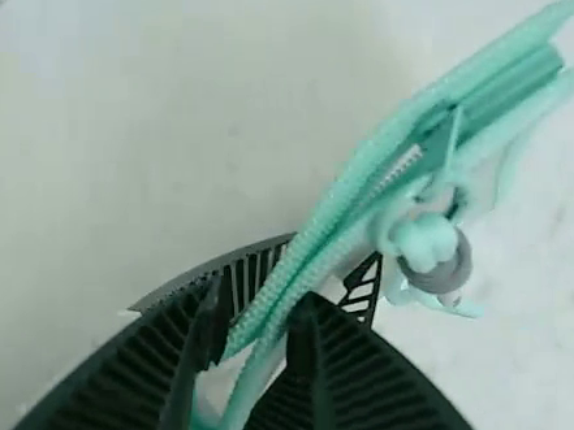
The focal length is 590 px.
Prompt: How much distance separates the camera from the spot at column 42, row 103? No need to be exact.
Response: 38 centimetres.

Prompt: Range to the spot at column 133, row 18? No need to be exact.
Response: 38 centimetres.

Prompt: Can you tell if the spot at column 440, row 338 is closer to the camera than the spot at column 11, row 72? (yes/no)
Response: Yes.

